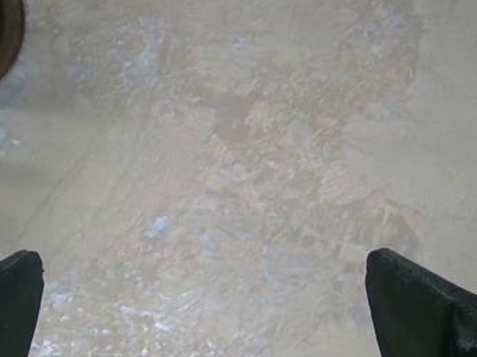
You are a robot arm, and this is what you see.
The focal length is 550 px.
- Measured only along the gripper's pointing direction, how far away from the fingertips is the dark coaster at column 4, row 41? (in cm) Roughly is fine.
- 17 cm
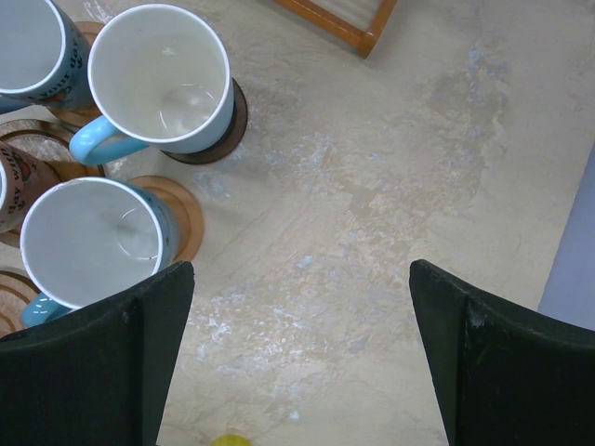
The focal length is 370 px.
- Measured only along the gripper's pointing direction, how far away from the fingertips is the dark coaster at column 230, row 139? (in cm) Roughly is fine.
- 18 cm
